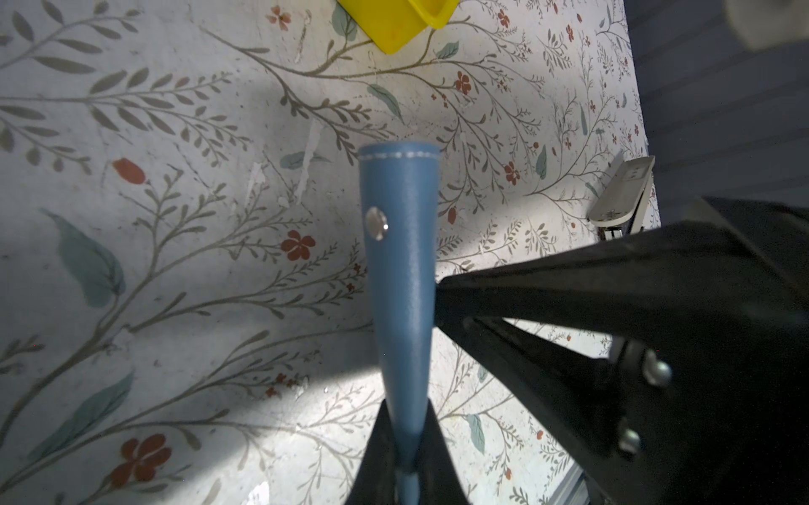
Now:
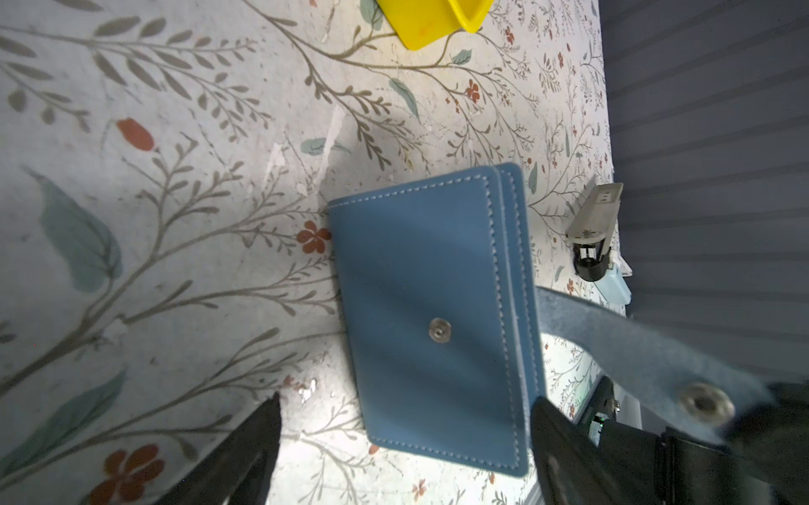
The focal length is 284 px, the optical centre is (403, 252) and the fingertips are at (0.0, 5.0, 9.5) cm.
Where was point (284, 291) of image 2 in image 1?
[271, 296]
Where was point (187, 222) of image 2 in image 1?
[178, 242]
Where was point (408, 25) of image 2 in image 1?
[380, 31]
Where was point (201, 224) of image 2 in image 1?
[191, 243]
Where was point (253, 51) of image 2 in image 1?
[228, 82]
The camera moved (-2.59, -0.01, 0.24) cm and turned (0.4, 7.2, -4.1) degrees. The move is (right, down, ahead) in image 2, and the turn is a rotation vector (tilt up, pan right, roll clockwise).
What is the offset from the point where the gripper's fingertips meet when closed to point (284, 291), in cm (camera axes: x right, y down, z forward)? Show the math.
Same point in image 1: (271, 296)
Lens distortion: small
Corrected for the turn = (271, 296) rotated by (-0.4, -7.2, 4.1) degrees = (221, 290)
Disparity in x = 221 − 284 = -63 px
Pixels from centre = 221 − 403 = -182 px
Depth = (focal length × move right − pixels from centre × move ahead) / disparity = (284 × (-2.59) − (-182) × 0.24) / (-63) = (-735.56 − (-43.68)) / (-63) = -691.88 / (-63) = 11.0 cm
Right of the camera = (x − centre x) × depth / focal length = (284 − 403) × 11.0 / 284 = -4.6 cm
Down from the camera = (y − centre y) × depth / focal length = (291 − 252) × 11.0 / 284 = 1.5 cm
Offset = (right, down, depth) − fingertips = (-4.6, 1.5, 11.0) − (0.0, 5.0, 9.5) = (-4.6, -3.5, 1.5) cm
Between the fingers? no
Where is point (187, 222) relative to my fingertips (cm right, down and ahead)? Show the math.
Same point in image 1: (178, 242)
Lens distortion: small
Corrected for the turn = (178, 242) rotated by (-0.4, -7.2, 4.1) degrees = (115, 224)
Disparity in x = 115 − 187 = -72 px
Pixels from centre = 115 − 403 = -288 px
Depth = (focal length × move right − pixels from centre × move ahead) / disparity = (284 × (-2.59) − (-288) × 0.24) / (-72) = (-735.56 − (-69.12)) / (-72) = -666.44 / (-72) = 9.3 cm
Right of the camera = (x − centre x) × depth / focal length = (187 − 403) × 9.3 / 284 = -7.1 cm
Down from the camera = (y − centre y) × depth / focal length = (222 − 252) × 9.3 / 284 = -1.0 cm
Offset = (right, down, depth) − fingertips = (-7.1, -1.0, 9.3) − (0.0, 5.0, 9.5) = (-7.1, -6.0, -0.2) cm
Between the fingers? no
